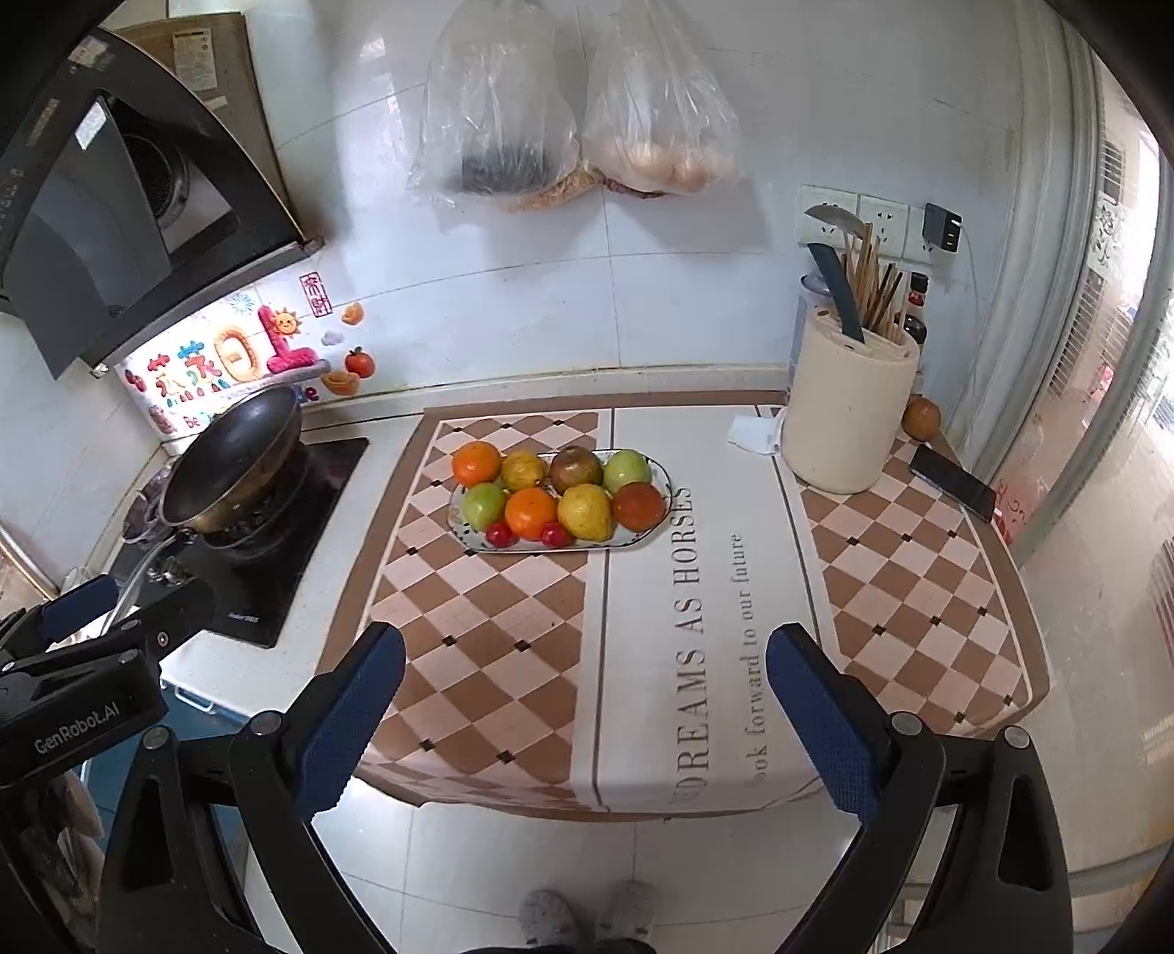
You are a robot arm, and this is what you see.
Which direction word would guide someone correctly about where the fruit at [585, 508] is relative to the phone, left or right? left
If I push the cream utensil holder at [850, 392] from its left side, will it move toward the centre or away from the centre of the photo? away from the centre
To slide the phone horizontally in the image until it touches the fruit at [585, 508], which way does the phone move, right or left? left
